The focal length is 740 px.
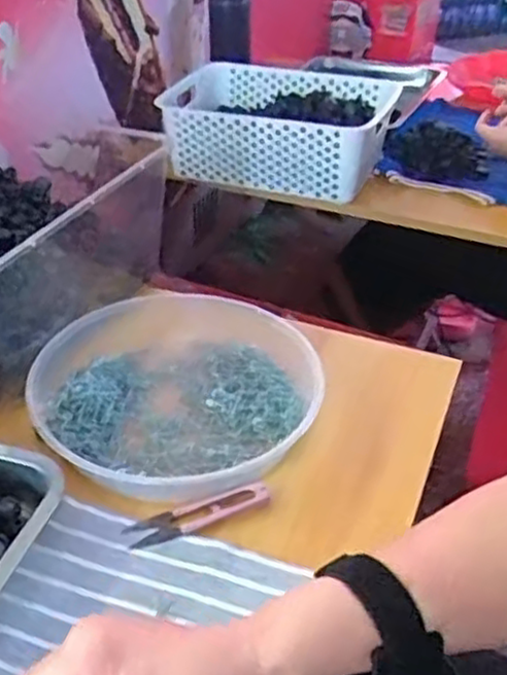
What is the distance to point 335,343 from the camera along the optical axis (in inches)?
26.75

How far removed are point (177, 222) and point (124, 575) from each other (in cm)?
115.0

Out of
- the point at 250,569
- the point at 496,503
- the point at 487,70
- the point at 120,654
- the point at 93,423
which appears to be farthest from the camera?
the point at 487,70

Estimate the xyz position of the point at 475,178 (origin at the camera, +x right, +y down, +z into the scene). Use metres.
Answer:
(0.308, -0.222, 1.047)

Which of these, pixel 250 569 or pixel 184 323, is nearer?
pixel 250 569

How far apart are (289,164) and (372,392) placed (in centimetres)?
42.5

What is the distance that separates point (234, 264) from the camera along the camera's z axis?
1566 mm

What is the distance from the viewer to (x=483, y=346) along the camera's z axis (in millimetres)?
1561

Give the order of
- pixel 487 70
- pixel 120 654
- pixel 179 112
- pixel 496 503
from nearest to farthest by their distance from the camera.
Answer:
pixel 120 654 → pixel 496 503 → pixel 179 112 → pixel 487 70

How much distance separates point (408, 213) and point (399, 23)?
1.008 meters

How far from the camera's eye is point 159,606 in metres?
0.453

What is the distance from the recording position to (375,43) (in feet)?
6.079

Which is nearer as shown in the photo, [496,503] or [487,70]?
[496,503]

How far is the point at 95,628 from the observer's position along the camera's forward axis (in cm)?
32.8

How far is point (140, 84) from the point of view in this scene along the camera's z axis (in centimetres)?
113.4

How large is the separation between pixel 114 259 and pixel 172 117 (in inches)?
13.67

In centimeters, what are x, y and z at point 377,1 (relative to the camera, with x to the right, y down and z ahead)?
(29.5, -80.3, 177.7)

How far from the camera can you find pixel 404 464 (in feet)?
2.072

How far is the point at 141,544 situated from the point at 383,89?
79.5 centimetres

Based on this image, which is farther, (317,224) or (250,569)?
(317,224)

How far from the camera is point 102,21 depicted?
1.005 metres

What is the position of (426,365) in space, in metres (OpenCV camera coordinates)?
(0.153, 0.025, 0.669)

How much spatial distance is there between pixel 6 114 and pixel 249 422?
1.775ft
